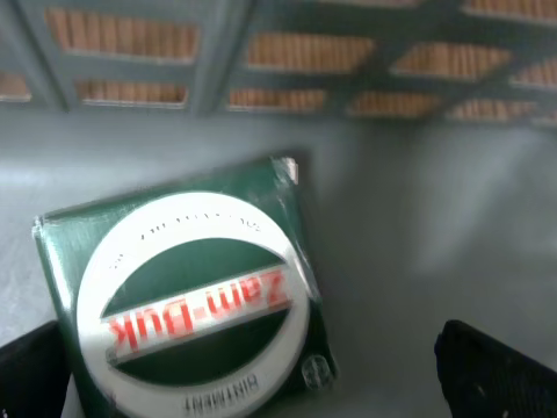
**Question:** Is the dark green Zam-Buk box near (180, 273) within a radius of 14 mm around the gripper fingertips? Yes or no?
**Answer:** no

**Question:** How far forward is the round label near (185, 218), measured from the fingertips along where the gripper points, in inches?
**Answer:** 0.4 in forward.

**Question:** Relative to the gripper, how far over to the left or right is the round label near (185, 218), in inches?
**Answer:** I'd say 0.6 in to the left.

